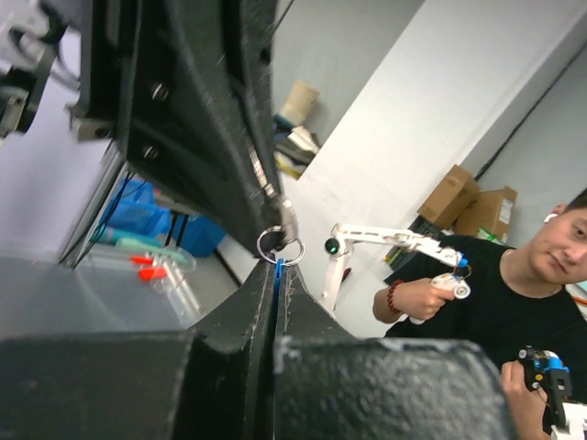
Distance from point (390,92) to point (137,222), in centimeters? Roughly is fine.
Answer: 189
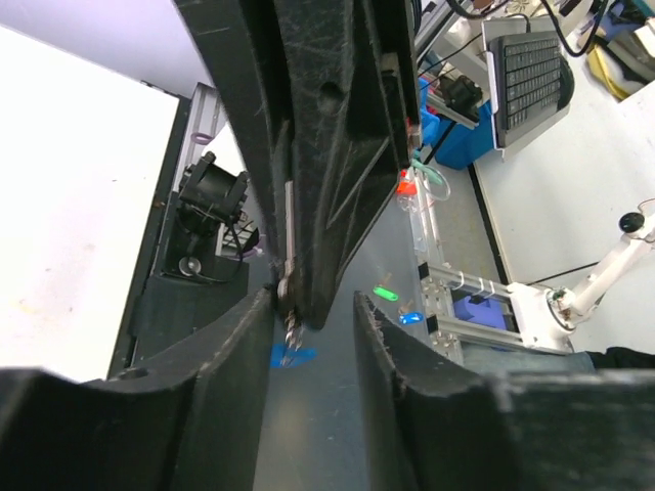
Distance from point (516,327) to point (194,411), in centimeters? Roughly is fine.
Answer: 96
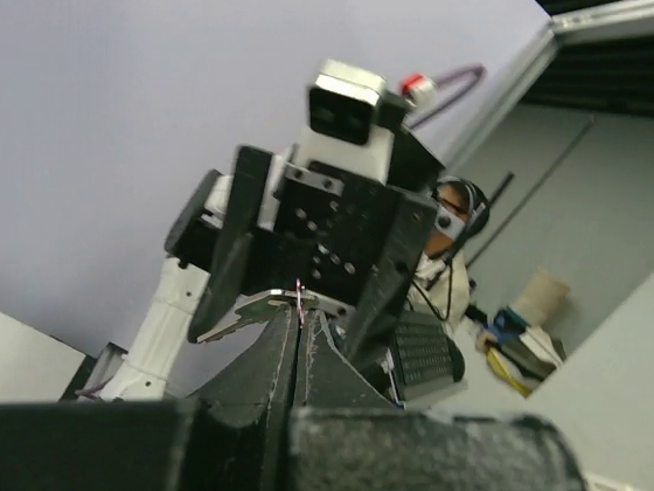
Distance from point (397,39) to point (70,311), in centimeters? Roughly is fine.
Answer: 73
